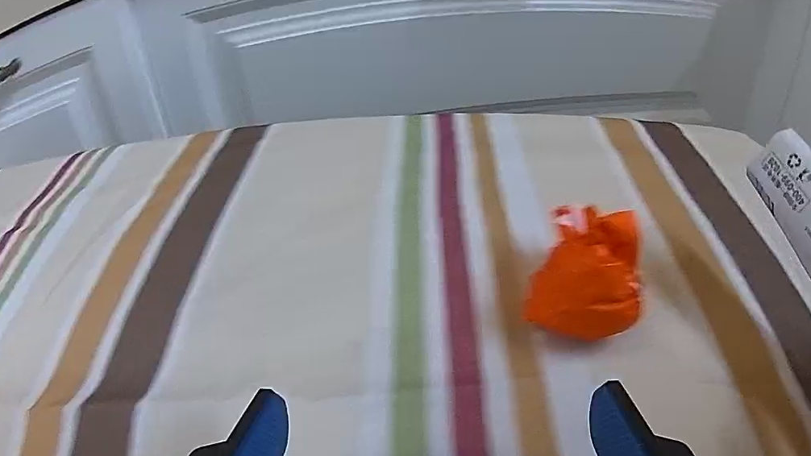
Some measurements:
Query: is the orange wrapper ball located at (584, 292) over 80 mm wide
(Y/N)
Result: N
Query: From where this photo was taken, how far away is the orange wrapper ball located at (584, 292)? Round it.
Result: roughly 0.16 m
